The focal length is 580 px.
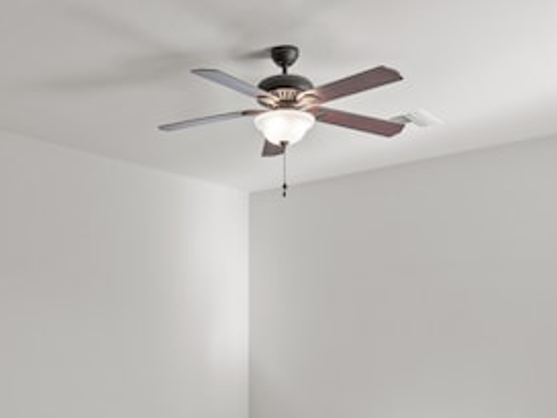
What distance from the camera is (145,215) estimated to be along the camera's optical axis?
4.92 metres

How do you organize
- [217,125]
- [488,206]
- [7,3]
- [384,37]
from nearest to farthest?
[7,3] → [384,37] → [217,125] → [488,206]

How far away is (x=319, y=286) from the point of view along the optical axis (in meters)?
5.37

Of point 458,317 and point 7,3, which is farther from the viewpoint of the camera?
point 458,317

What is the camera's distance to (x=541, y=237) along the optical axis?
14.2ft

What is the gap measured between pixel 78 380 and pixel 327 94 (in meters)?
2.93

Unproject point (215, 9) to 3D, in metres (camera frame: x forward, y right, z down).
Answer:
(2.53, -0.28, -0.80)

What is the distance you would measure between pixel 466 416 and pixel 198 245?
2.70 meters

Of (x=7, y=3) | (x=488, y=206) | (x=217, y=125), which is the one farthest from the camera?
(x=488, y=206)

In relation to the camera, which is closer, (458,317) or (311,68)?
(311,68)

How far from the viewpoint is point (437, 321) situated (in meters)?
4.68

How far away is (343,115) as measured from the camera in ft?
9.42

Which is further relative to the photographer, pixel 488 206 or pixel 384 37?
pixel 488 206

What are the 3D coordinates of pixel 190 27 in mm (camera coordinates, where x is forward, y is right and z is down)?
(2654, -397, -771)

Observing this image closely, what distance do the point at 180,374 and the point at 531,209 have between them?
3104 mm

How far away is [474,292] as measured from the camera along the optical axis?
455 cm

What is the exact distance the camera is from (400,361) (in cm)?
481

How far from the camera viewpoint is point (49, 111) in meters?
3.62

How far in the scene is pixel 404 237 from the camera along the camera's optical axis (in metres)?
4.96

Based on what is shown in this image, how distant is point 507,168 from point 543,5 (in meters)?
2.05

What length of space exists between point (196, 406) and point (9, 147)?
2.75 metres

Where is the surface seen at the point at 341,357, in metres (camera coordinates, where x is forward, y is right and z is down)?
(5.13, 0.56, 1.36)

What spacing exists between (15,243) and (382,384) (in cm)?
316
